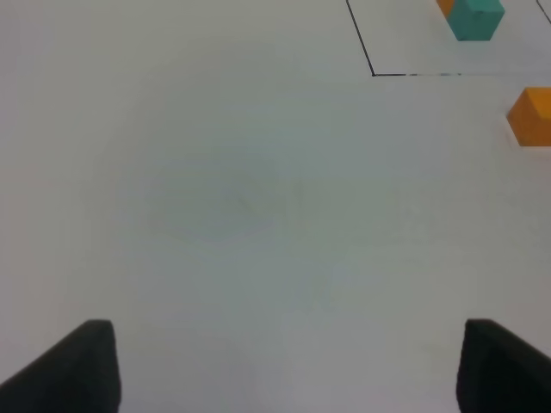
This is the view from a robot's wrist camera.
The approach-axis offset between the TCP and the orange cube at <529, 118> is 373 mm.
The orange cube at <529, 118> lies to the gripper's right.
